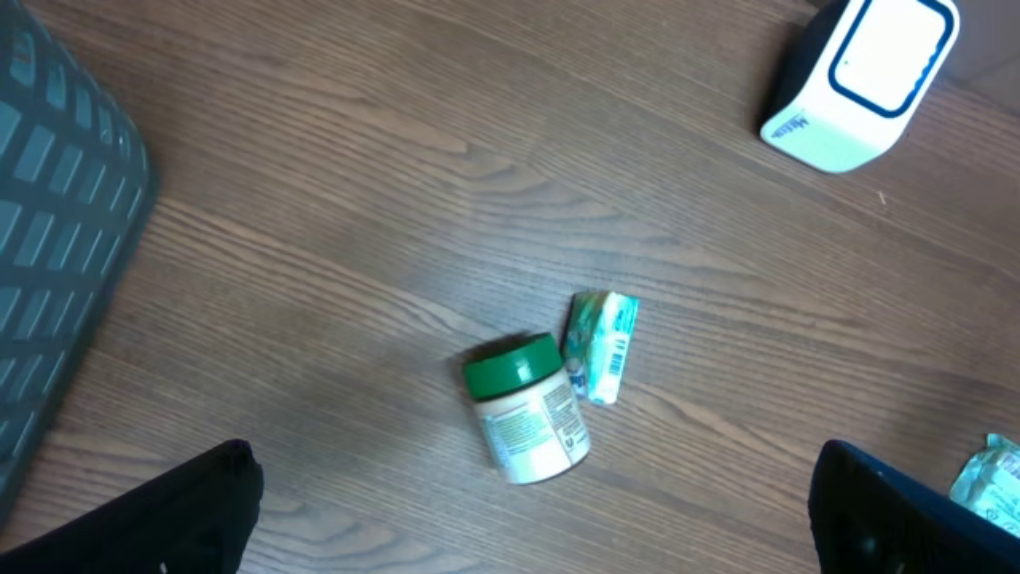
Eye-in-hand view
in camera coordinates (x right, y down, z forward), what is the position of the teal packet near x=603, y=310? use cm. (6.2, 1.5, 35.6)
